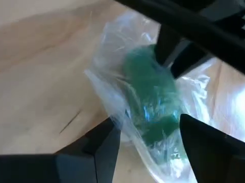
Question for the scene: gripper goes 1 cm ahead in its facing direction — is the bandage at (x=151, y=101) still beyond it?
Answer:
Yes
